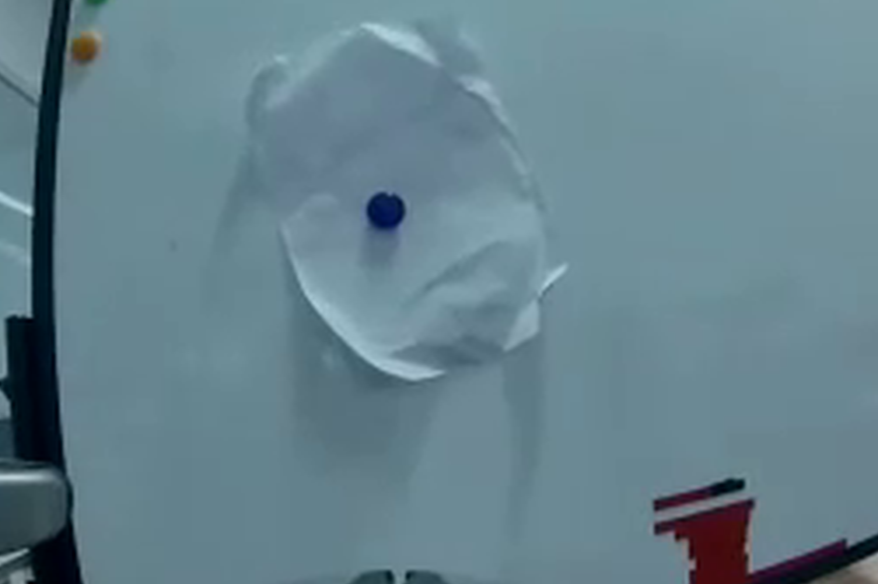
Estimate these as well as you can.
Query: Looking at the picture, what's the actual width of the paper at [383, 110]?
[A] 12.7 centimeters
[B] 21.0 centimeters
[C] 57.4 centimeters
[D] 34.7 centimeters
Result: B
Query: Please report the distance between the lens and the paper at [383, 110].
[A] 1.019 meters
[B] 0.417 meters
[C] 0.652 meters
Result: B
